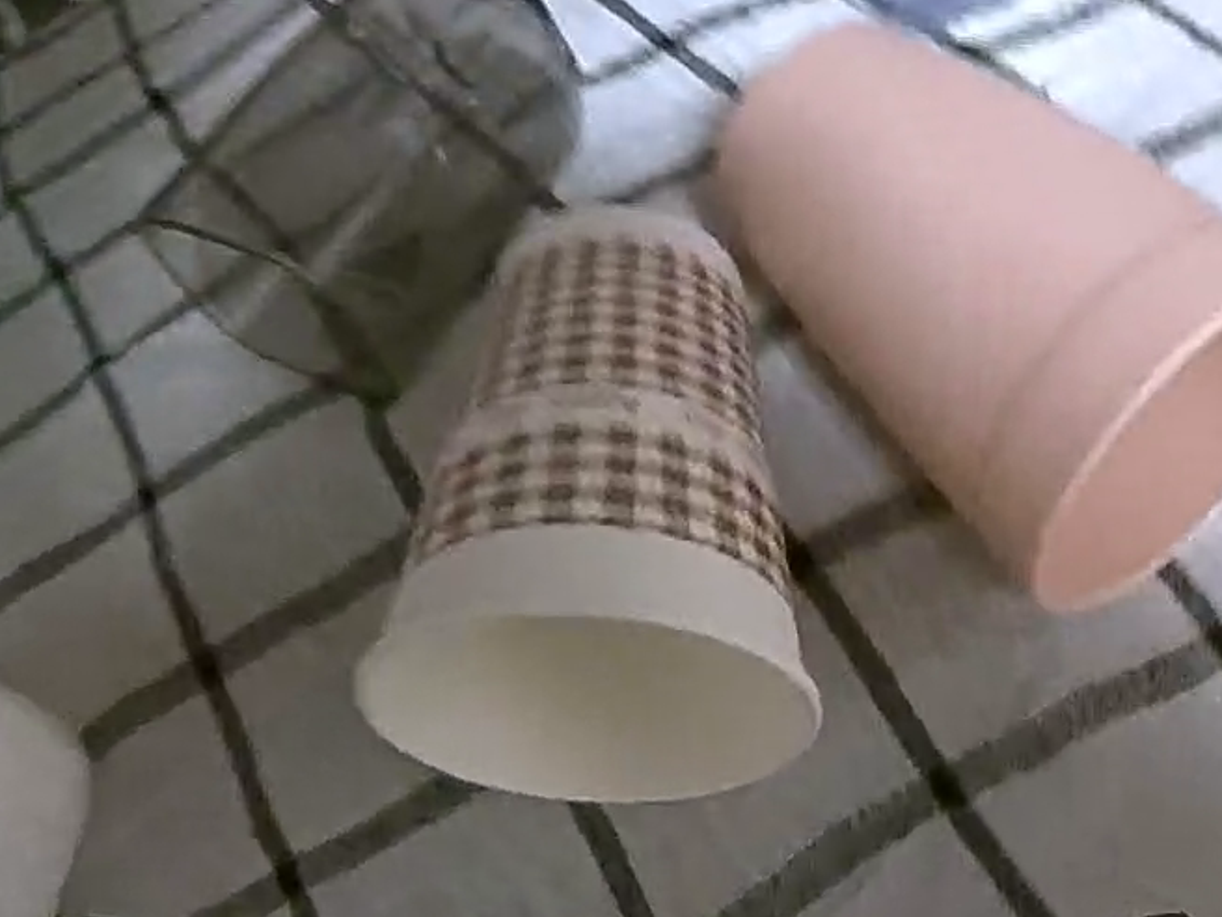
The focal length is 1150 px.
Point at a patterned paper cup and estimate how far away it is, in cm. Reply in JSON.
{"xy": [595, 532], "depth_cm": 16.0}
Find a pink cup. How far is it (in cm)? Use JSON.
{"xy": [1023, 325], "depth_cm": 16.0}
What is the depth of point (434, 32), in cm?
23.5
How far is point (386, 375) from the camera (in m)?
0.262
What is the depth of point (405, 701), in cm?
18.2
